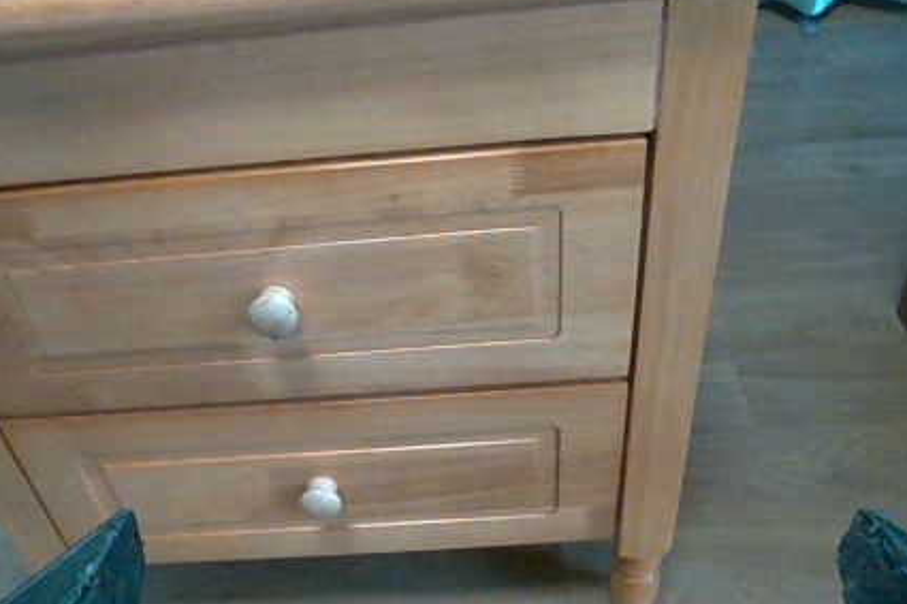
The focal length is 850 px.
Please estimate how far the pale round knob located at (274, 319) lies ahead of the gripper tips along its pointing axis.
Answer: Estimated 11.6 in.
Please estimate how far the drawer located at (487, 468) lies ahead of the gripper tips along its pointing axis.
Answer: Roughly 13.3 in ahead of the tips.
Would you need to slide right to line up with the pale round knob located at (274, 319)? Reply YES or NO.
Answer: NO
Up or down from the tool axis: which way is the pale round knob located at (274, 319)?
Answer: It's down.
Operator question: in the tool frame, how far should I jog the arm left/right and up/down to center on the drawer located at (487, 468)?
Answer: It's 1.6 in right and 10.2 in down.
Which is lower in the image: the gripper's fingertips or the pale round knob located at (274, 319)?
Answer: In the image, the gripper's fingertips appear lower than the pale round knob located at (274, 319).
